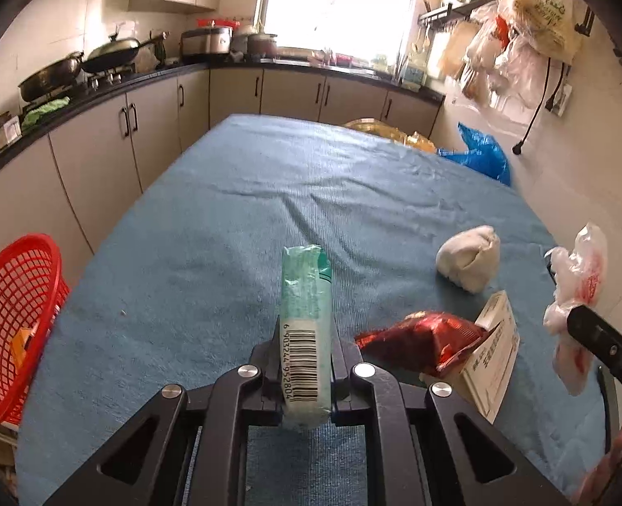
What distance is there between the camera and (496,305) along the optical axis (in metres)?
0.147

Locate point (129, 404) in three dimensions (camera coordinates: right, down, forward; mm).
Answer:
(-97, 81, 89)

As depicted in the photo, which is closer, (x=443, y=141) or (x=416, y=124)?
(x=443, y=141)

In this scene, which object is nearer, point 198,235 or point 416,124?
point 198,235

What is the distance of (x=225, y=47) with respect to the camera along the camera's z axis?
3.697ft

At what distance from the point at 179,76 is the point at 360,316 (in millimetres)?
1390

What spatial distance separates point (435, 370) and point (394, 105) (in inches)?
60.97

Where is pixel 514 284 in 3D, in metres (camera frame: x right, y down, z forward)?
(0.236, 0.035, 0.217)

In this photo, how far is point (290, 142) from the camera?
0.350 meters

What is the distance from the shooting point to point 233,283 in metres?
0.162

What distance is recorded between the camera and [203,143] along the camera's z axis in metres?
0.311

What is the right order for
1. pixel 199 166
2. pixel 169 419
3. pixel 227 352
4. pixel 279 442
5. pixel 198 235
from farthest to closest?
pixel 199 166 → pixel 198 235 → pixel 227 352 → pixel 279 442 → pixel 169 419

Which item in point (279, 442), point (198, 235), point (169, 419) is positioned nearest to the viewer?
point (169, 419)

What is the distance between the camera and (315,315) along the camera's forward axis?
0.289ft

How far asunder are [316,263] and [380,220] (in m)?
0.160

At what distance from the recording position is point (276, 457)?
0.091 meters

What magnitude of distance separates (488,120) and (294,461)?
1.199m

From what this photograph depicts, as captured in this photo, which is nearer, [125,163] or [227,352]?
[227,352]

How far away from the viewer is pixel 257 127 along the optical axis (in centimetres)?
38.2

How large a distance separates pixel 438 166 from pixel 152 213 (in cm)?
46.4

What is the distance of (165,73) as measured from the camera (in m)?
0.795

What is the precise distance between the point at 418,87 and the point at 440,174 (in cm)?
160.7

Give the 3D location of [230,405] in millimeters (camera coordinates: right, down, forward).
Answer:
(-23, 45, 61)
